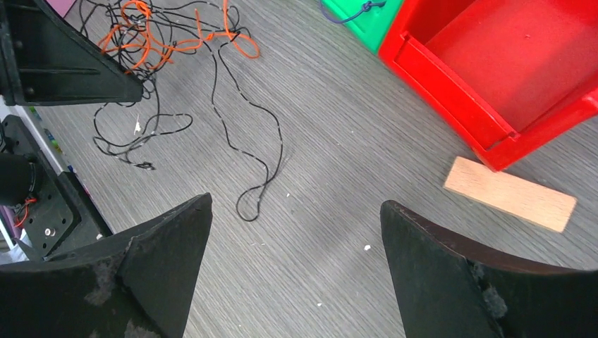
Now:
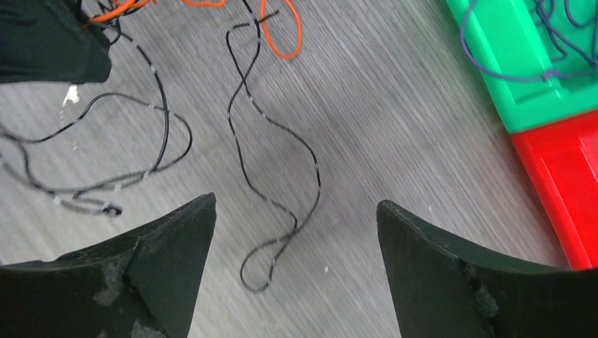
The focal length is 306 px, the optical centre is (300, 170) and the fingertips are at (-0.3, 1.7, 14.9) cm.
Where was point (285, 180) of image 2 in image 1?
[255, 139]
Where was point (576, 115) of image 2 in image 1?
[393, 20]
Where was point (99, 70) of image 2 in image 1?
[135, 93]
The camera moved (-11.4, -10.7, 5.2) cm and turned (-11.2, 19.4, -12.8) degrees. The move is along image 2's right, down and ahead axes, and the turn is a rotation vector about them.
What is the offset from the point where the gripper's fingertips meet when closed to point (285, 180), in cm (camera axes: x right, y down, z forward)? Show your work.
Match in image 1: (255, 139)
Lens distortion: small
Corrected for the turn = (255, 139) rotated by (11.2, -19.4, 12.8) degrees = (152, 45)
Parallax in y = 45 - 180 = -135 px
Pixels from centre = 45 - 170 = -125 px
Depth = (focal length * move down - pixels from centre * move ahead) / parallax = (306 * (-10.7) - (-125) * 5.2) / (-135) = (-3274.2 - (-650)) / (-135) = -2624.2 / (-135) = 19.4 cm
Right of the camera = (x - centre x) * depth / focal length = (285 - 300) * 19.4 / 306 = -1.0 cm
Down from the camera = (y - centre y) * depth / focal length = (180 - 170) * 19.4 / 306 = 0.6 cm
Offset = (right, down, depth) - fingertips = (-1.0, 0.6, 19.4) - (-0.3, 1.7, 14.9) = (-0.7, -1.1, 4.5) cm
Between the fingers? no
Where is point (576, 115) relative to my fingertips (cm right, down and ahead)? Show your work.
Match in image 1: (393, 20)
Lens distortion: small
Corrected for the turn = (393, 20) rotated by (11.2, -19.4, 12.8) degrees = (331, -35)
Parallax in x = 331 - 576 = -245 px
Pixels from centre = 331 - 300 = 31 px
Depth = (focal length * move right - pixels from centre * move ahead) / parallax = (306 * (-11.4) - 31 * 5.2) / (-245) = (-3488.4 - 161.2) / (-245) = -3649.6 / (-245) = 14.9 cm
Right of the camera ≈ 13.6 cm
Down from the camera ≈ -2.7 cm
Offset = (right, down, depth) - fingertips = (13.6, -2.7, 14.9) - (-0.3, 1.7, 14.9) = (13.9, -4.4, 0.0) cm
Between the fingers? no
